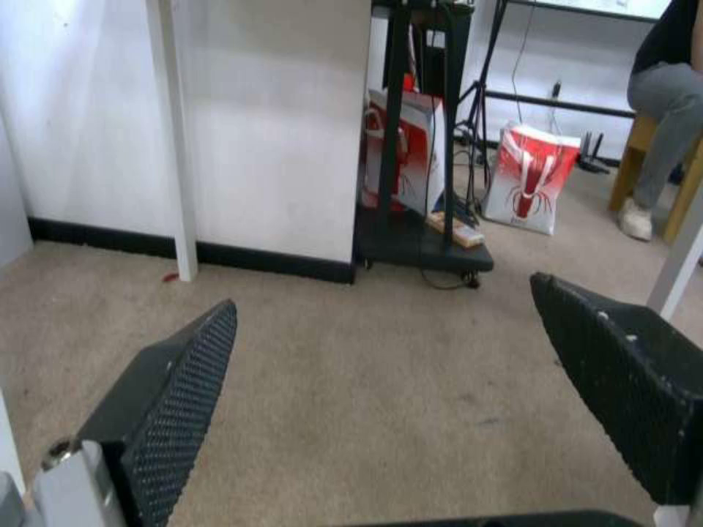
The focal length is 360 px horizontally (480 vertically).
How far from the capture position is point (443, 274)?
1137mm

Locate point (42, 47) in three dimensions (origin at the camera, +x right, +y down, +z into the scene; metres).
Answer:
(-0.753, -0.404, 0.860)

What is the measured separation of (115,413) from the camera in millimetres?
74

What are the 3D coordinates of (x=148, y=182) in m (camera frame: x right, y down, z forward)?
(-0.551, -0.174, 0.963)

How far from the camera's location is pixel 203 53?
0.848 metres

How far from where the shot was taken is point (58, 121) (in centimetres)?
91.8

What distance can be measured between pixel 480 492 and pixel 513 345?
1.277 ft

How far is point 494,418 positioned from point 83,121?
1.124 meters

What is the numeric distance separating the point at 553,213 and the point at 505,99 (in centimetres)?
138.0

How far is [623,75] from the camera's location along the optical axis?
268.2cm

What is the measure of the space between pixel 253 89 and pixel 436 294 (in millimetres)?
645

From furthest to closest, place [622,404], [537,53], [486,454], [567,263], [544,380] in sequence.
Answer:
[537,53] > [567,263] > [544,380] > [486,454] > [622,404]

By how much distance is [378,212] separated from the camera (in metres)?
1.085

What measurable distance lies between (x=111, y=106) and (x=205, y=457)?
2.395 feet

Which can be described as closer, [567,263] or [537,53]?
[567,263]

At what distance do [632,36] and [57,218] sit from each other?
348.6 cm

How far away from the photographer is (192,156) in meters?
0.933

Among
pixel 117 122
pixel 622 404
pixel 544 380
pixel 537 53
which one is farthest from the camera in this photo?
pixel 537 53

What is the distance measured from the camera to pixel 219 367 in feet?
0.342

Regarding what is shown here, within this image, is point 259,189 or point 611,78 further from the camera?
point 611,78

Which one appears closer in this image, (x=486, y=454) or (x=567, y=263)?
(x=486, y=454)

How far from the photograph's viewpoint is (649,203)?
1.626 metres

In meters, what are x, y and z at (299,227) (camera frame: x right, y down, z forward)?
(-0.143, -0.084, 0.987)
